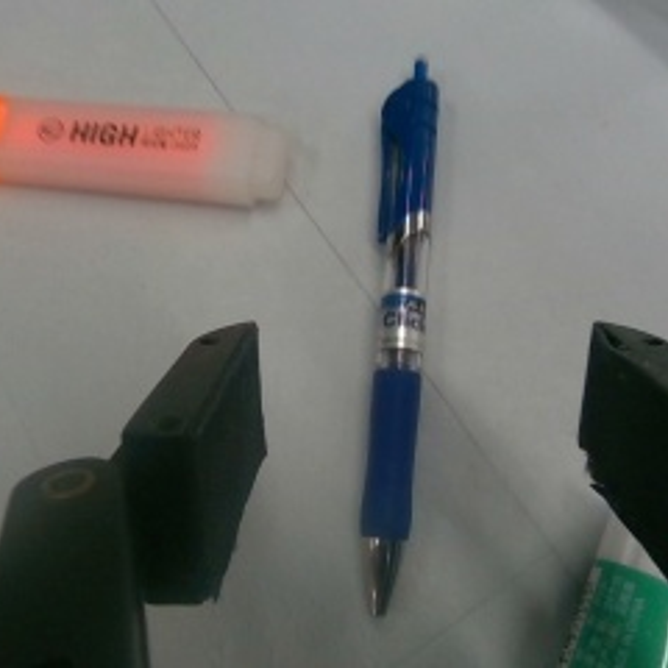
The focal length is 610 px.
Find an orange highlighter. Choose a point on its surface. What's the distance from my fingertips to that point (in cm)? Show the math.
Where the fingertips would meet: pixel (416, 379), depth ≈ 11.2 cm
Orange highlighter: pixel (199, 157), depth ≈ 15.9 cm
Ahead = object depth − fingertip depth = 15.9 − 11.2 = 4.7 cm
Right of the fingertips ≈ -5.3 cm
Down from the fingertips ≈ -5.5 cm
Distance = √(ahead² + right² + down²) = √(4.7² + (-5.3)² + (-5.5)²) = 9.0 cm
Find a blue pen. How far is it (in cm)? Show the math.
Position in the image: (413, 104)
Edges: (379, 614), (412, 77)
Size in pixels = √((412 − 379)² + (614 − 77)²) = 538 px
Actual size ≈ 13.9 cm
Distance = focal length × actual size ÷ size in pixels = 610 × 13.9 ÷ 538 = 15.8 cm
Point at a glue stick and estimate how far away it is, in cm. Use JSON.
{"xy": [633, 627], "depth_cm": 11.3}
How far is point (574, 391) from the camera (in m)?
0.151
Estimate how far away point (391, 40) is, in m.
0.187
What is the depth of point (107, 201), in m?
0.172
